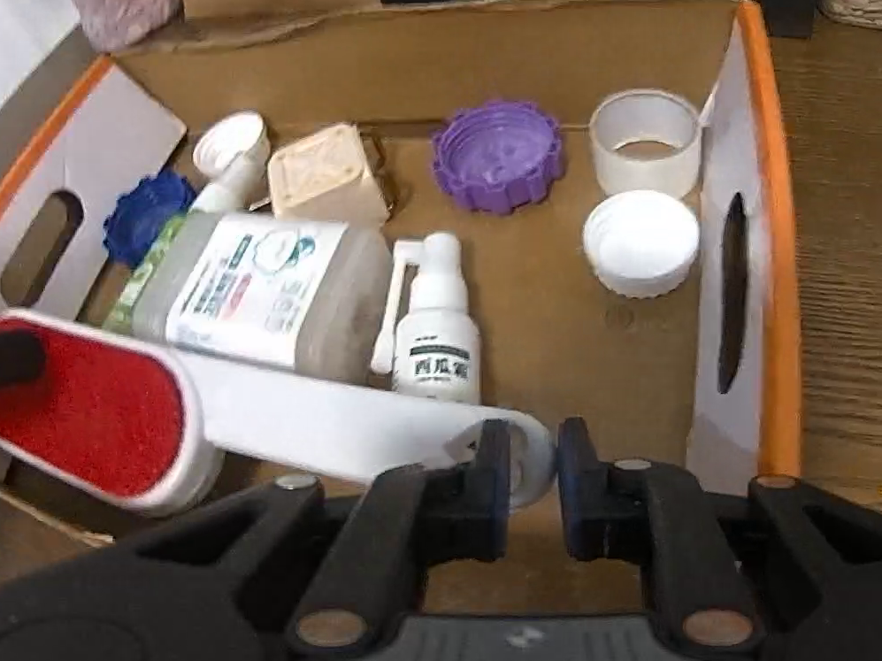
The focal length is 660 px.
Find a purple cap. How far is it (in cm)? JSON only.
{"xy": [498, 155], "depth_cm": 26.3}
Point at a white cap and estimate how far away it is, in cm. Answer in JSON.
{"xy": [642, 243], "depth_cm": 23.3}
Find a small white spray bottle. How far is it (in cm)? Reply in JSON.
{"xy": [434, 332], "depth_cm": 20.9}
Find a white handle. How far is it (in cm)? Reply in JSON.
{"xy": [315, 411], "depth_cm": 16.4}
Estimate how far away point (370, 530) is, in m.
0.075
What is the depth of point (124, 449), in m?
0.171
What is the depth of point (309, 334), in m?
0.198
